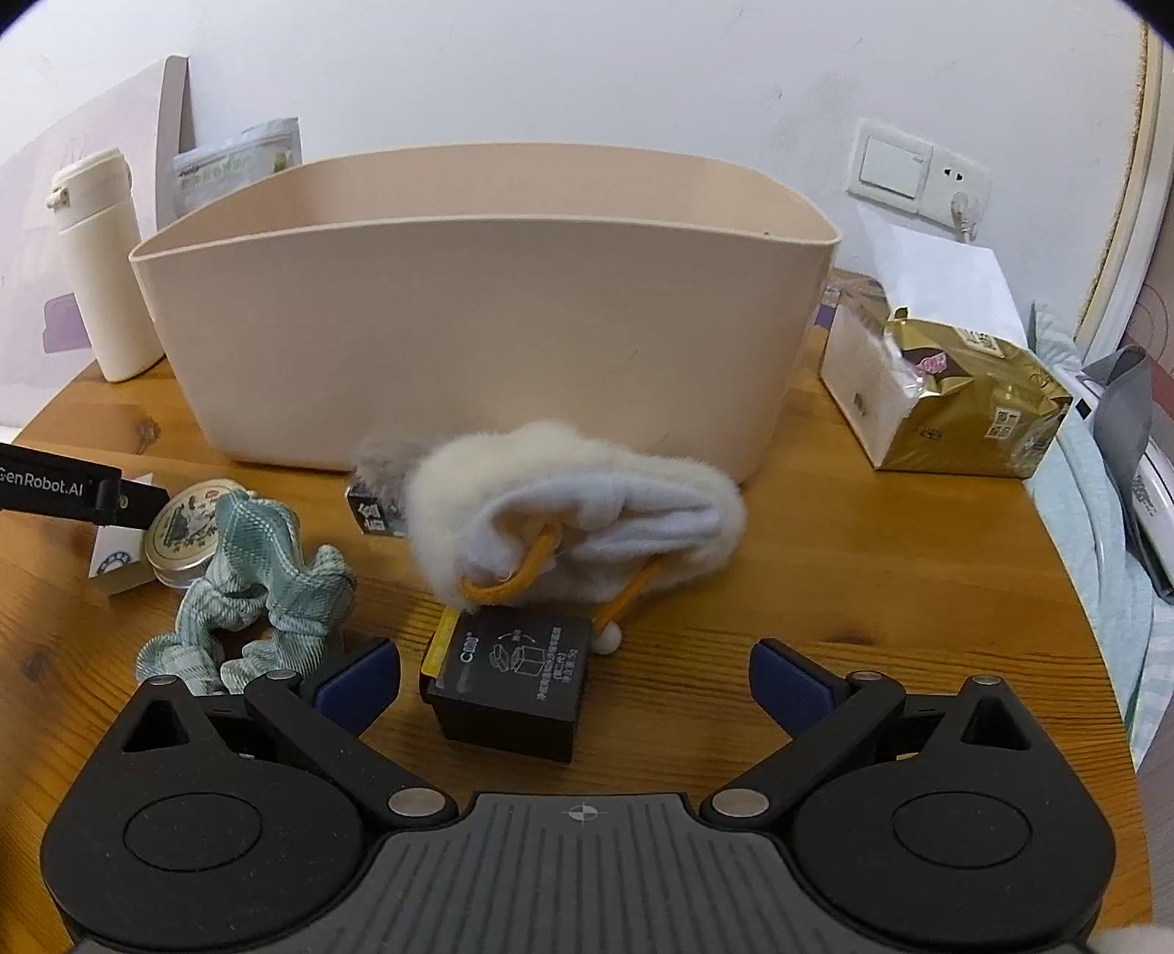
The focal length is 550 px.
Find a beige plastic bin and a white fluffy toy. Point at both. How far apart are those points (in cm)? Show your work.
Beige plastic bin: at (633, 296), depth ≈ 15.4 cm
White fluffy toy: at (536, 511), depth ≈ 13.6 cm
Difference across the image ≈ 7.0 cm
Depth difference = 15.4 − 13.6 = 1.8 cm
Straight-line distance = √(difference across the image² + depth difference²) = √(7.0² + 1.8²) = 7.2 cm
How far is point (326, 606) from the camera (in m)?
0.15
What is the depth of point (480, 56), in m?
0.40
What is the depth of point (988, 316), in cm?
25.2
